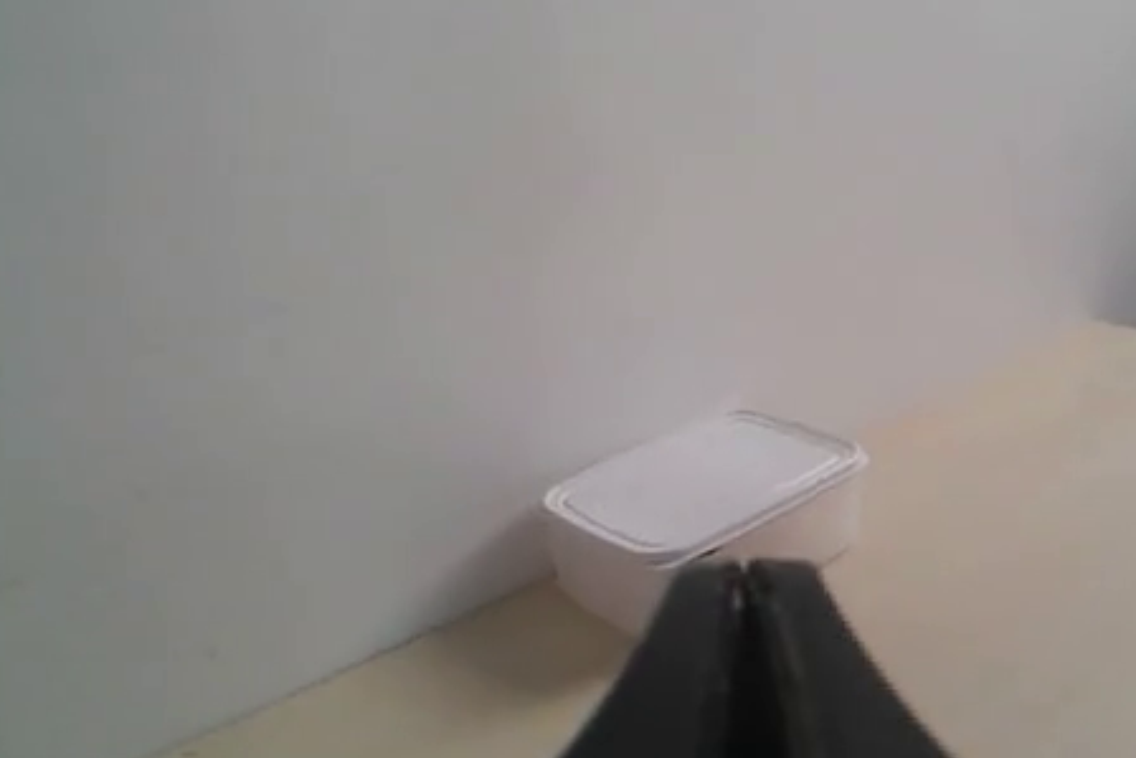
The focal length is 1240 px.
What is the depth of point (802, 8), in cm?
83.0
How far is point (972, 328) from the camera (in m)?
1.04
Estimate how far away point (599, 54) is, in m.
0.73
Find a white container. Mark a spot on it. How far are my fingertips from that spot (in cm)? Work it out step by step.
Where the fingertips would meet: pixel (748, 654), depth ≈ 12.0 cm
White container: pixel (744, 485), depth ≈ 75.3 cm
Forward = object depth - fingertip depth = 75.3 - 12.0 = 63.3 cm
Right of the fingertips ≈ 0.6 cm
Down from the fingertips ≈ 6.7 cm
Total distance = √(forward² + right² + down²) = √(63.3² + 0.6² + 6.7²) = 63.7 cm
